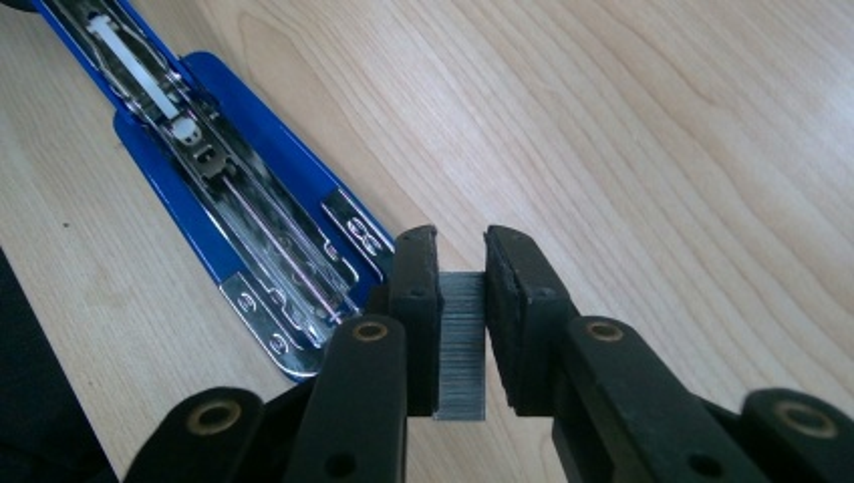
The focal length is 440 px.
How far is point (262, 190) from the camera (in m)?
0.148
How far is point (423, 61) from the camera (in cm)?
17.7
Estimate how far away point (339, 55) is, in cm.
17.9
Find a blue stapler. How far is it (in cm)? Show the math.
Location: (293, 246)
Opposite edges: (160, 198), (273, 113)
Apparent size = √((273 - 160)² + (198 - 113)²) = 141 px
Real size ≈ 5.1 cm
Depth = focal length · real size / apparent size = 440 · 5.1 / 141 = 15.9 cm
